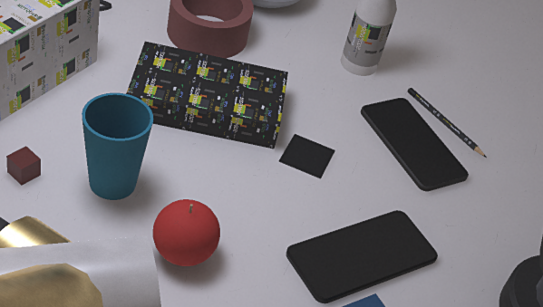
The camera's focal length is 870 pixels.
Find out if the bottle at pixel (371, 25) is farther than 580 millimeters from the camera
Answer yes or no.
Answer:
Yes.
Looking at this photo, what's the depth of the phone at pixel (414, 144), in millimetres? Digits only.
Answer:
1022
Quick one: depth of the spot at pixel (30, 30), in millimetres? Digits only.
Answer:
899
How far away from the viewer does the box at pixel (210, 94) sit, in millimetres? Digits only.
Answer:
975
